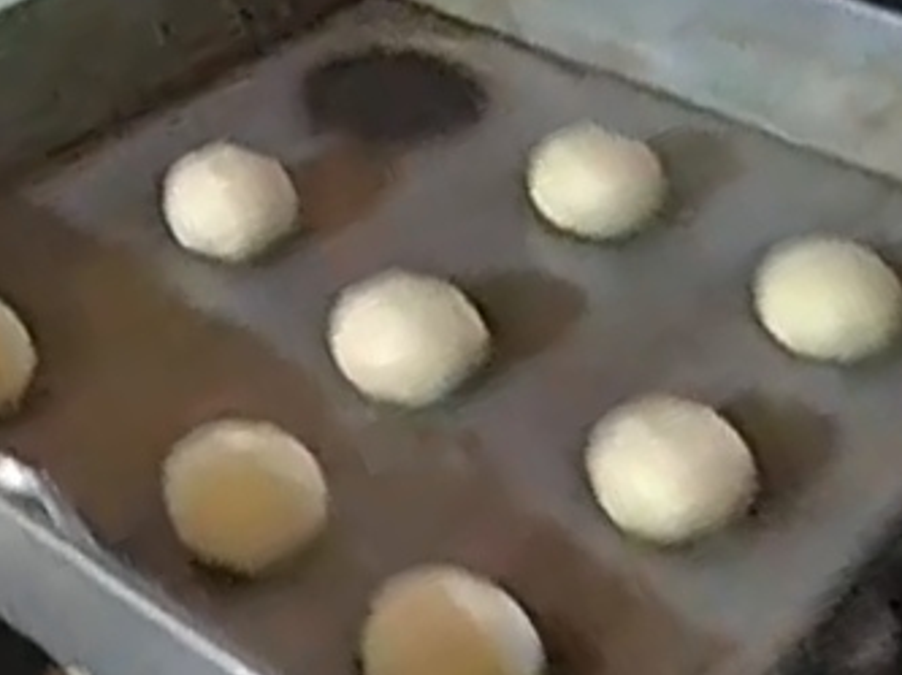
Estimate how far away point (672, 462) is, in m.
0.593
